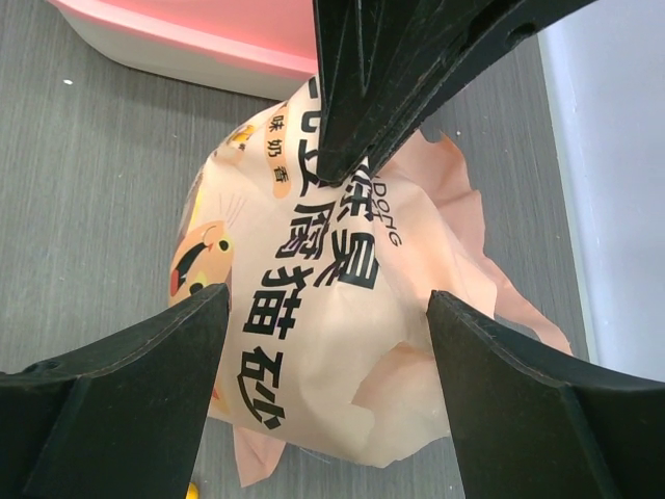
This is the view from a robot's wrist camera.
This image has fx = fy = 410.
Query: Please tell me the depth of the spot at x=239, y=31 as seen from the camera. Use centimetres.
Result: 26.5 centimetres
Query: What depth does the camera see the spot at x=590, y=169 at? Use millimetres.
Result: 499 millimetres
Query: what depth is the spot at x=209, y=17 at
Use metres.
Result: 0.254 metres
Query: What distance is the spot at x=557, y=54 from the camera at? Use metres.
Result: 0.542 metres
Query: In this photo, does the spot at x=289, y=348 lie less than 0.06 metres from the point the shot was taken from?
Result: nope
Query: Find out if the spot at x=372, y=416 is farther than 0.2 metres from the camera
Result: nope
